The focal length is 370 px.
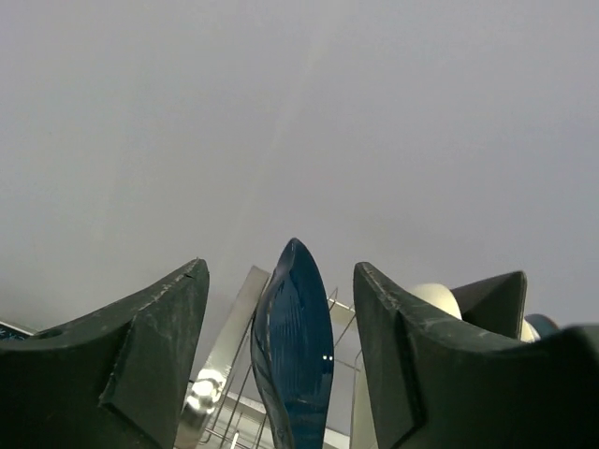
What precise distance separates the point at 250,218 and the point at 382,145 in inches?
7.99

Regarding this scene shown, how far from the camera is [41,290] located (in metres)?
0.611

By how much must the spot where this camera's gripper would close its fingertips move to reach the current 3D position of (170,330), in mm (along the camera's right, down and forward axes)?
(-30, 13, -42)

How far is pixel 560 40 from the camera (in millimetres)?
385

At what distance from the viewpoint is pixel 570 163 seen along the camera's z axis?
0.442 meters

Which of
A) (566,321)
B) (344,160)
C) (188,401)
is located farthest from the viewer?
(566,321)

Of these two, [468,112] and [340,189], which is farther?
[340,189]

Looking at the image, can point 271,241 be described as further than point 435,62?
Yes

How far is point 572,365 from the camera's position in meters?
0.037

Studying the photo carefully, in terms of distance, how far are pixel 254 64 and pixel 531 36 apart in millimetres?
300

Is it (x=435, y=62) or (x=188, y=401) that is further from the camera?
(x=435, y=62)

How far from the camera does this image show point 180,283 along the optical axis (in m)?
0.116

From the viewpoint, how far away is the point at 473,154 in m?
0.450

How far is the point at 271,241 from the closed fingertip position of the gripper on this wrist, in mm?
388

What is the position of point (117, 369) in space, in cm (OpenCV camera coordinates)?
(-3.7, 3.0, 7.6)

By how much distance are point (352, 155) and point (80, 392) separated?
1.422ft

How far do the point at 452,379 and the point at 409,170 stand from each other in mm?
439

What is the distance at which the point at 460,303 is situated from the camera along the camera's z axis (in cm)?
30.3

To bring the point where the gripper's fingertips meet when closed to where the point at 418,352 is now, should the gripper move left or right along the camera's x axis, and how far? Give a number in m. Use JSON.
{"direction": "right", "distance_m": 0.030}

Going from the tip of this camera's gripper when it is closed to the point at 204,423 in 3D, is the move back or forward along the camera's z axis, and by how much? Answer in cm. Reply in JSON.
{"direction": "forward", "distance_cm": 8.5}

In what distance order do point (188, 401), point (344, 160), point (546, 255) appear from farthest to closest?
point (546, 255) > point (344, 160) > point (188, 401)

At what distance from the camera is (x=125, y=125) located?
1.518 feet

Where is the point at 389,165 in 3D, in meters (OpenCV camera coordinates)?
(0.123, -0.080, 0.466)

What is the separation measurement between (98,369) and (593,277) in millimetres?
644

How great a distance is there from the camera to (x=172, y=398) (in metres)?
0.109

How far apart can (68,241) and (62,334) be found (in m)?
0.568

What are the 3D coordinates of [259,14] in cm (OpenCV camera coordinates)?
(-3.6, -23.2, 39.5)
